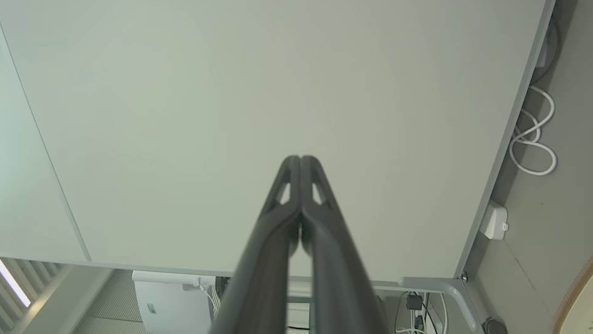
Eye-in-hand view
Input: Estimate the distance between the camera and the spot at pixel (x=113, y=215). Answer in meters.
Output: 0.884
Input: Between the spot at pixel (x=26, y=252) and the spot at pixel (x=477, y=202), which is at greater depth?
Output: spot at pixel (x=26, y=252)
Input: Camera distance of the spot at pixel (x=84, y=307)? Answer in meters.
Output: 2.470
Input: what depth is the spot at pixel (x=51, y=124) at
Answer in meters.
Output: 0.735
